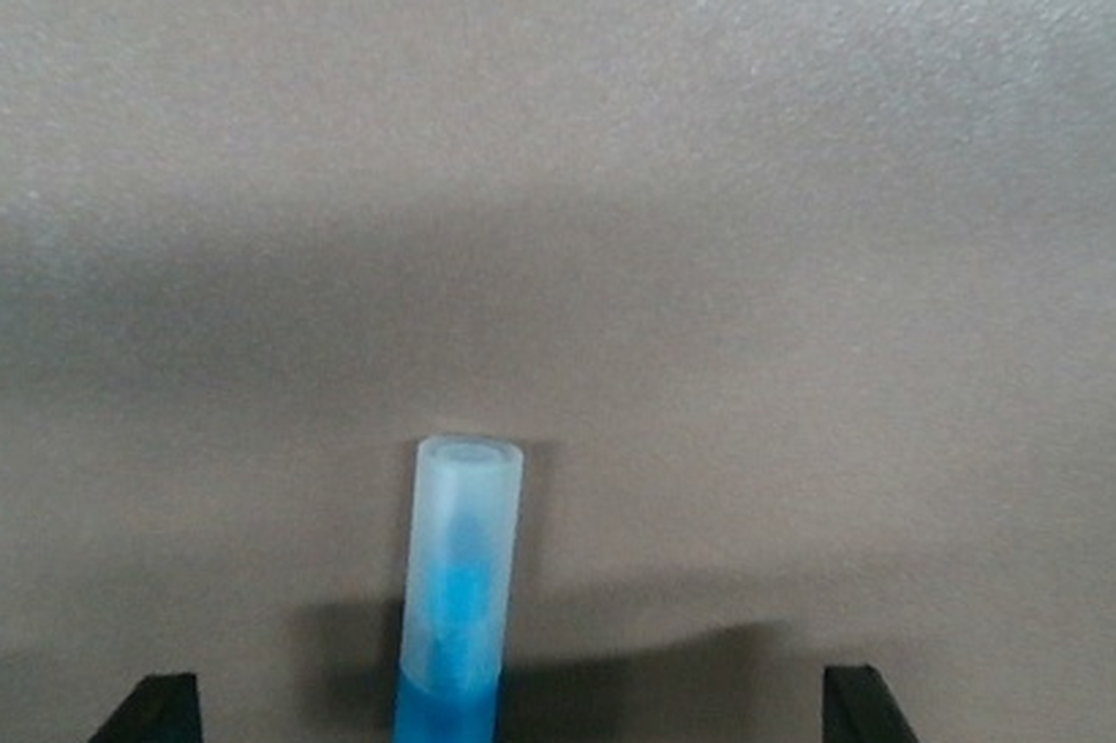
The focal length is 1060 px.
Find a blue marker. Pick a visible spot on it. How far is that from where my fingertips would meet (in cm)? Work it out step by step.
Where the fingertips would meet: at (514, 687), depth ≈ 16.4 cm
Blue marker: at (464, 477), depth ≈ 15.2 cm
Ahead = object depth − fingertip depth = 15.2 − 16.4 = -1.2 cm
Right of the fingertips ≈ -0.6 cm
Down from the fingertips ≈ -3.5 cm
Total distance = √(ahead² + right² + down²) = √((-1.2)² + (-0.6)² + (-3.5)²) = 3.7 cm
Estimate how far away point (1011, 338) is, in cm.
15.5
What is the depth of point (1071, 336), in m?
0.155
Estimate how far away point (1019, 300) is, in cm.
15.4
